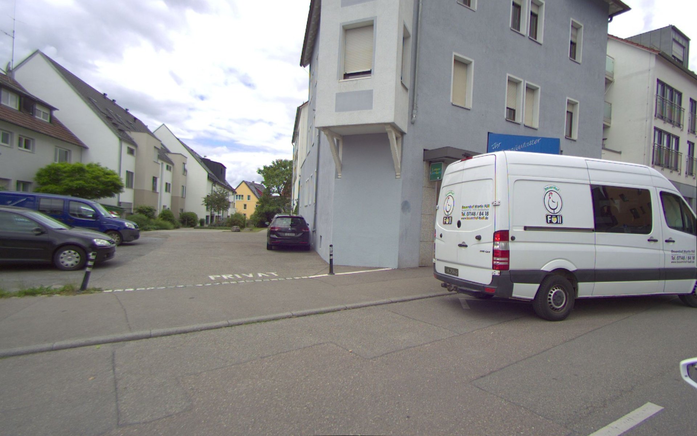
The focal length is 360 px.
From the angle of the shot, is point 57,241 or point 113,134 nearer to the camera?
point 57,241

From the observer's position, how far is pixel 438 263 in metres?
6.77

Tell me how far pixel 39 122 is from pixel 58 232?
22.4 meters

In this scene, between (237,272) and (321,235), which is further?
(321,235)

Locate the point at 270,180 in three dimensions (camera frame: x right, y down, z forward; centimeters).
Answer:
(-1166, -558, 5194)

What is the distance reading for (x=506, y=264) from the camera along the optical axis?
5.36m

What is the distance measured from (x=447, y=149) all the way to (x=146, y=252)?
33.2 ft

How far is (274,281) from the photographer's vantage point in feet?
26.0

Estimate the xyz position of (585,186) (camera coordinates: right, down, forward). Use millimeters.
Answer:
(3885, -550, 5930)

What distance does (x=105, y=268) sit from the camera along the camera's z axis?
29.6 ft

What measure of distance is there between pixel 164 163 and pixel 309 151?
29.7 meters

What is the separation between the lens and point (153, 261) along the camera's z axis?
1020 cm

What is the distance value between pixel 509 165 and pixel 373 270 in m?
4.88

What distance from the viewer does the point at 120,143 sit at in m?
30.0

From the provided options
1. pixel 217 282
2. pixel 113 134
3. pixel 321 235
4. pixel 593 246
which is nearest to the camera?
pixel 593 246

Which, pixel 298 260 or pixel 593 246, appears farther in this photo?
pixel 298 260

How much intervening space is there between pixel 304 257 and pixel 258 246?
12.0 ft

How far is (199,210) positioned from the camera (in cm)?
5119

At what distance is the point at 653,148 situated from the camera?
21508 millimetres

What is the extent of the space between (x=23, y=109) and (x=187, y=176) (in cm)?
2661

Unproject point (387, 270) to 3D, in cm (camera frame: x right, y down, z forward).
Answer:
(98, 131, 977)

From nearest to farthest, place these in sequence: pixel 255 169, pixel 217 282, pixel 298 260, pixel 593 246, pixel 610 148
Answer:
1. pixel 593 246
2. pixel 217 282
3. pixel 298 260
4. pixel 610 148
5. pixel 255 169

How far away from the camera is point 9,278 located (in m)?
7.47
